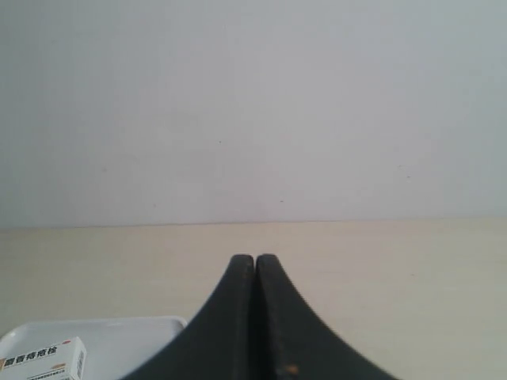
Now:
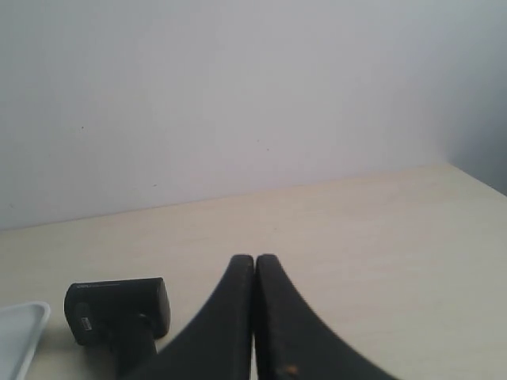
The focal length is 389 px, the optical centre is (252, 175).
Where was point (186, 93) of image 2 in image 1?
[323, 121]
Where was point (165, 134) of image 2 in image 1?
[296, 159]
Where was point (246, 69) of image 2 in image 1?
[393, 98]
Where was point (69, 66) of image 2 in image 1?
[214, 91]
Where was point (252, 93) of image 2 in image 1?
[396, 123]
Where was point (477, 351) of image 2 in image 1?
out of view
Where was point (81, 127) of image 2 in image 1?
[220, 147]
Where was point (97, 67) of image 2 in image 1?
[239, 93]
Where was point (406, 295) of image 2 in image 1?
out of view
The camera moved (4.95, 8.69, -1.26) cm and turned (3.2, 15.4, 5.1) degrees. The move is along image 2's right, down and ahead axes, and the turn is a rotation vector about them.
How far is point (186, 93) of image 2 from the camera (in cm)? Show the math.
In image 1: (323, 121)
Lens distortion: small
Without the rotation = (323, 121) rotated by (-3.2, -15.4, -5.1) degrees = (214, 142)
Disparity in y = 142 - 93 = 49 px
Pixels from centre = 142 - 175 = -33 px
Depth = (focal length · move down - pixels from centre · move ahead) / disparity = (389 · 8.69 - (-33) · (-1.26)) / 49 = (3380.41 - 41.58) / 49 = 3338.83 / 49 = 68.1 cm
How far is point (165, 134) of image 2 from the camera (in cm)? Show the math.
In image 1: (296, 159)
Lens distortion: small
Without the rotation = (296, 159) rotated by (-3.2, -15.4, -5.1) degrees = (190, 182)
Disparity in y = 182 - 134 = 48 px
Pixels from centre = 182 - 175 = 7 px
Depth = (focal length · move down - pixels from centre · move ahead) / disparity = (389 · 8.69 - 7 · (-1.26)) / 48 = (3380.41 - (-8.82)) / 48 = 3389.23 / 48 = 70.6 cm
